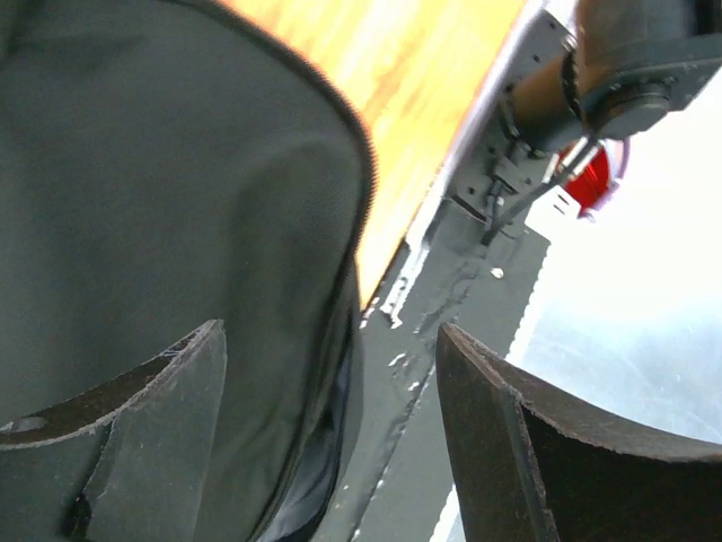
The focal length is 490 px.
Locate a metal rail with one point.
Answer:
<420, 225>
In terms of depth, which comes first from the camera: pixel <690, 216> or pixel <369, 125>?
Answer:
pixel <369, 125>
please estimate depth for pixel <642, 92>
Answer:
28.4 centimetres
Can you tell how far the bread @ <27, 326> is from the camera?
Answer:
This photo doesn't show any bread.
